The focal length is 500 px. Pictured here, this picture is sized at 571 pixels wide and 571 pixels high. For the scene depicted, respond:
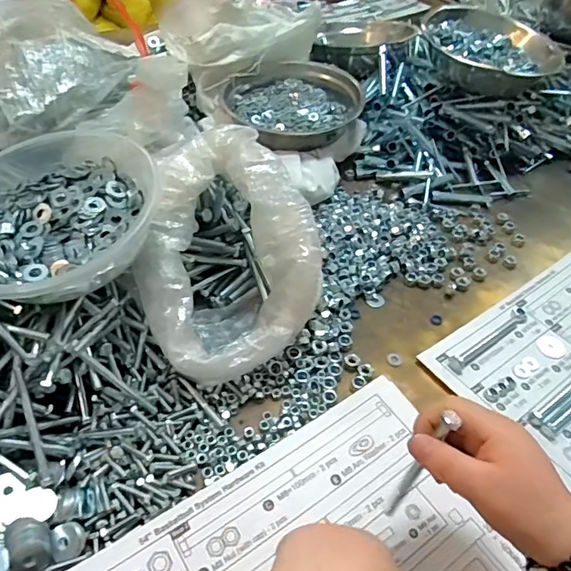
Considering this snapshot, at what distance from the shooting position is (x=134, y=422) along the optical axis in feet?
1.46

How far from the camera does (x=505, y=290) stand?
61.9 centimetres

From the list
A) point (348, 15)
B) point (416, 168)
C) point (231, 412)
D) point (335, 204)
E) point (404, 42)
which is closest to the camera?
point (231, 412)

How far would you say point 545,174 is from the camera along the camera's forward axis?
83.1 cm

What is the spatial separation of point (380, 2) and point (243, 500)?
146.9cm

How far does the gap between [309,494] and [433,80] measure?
0.69 metres

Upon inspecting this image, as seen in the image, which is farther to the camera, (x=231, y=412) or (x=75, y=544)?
(x=231, y=412)

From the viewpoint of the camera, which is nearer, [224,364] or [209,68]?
[224,364]

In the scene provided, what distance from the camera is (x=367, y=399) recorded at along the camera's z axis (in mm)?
467

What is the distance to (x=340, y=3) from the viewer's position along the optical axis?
4.704 feet

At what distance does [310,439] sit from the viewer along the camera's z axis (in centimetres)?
44.4

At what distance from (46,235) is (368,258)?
14.47 inches

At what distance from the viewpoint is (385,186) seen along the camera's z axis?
2.506 ft

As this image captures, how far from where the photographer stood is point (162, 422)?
45.2 centimetres

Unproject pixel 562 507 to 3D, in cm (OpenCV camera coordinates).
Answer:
(15.9, 12.7, 28.5)

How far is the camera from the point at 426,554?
380mm

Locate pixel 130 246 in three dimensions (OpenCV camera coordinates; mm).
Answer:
(-132, -34, 425)

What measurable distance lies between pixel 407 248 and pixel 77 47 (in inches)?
20.09

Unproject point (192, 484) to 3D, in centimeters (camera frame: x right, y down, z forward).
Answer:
(-7.9, 16.9, 42.3)

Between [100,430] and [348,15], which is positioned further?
[348,15]

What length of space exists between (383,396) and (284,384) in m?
0.10

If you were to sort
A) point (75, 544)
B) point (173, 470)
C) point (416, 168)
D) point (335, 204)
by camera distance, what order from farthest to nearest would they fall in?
point (416, 168)
point (335, 204)
point (173, 470)
point (75, 544)

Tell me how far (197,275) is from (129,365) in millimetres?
139
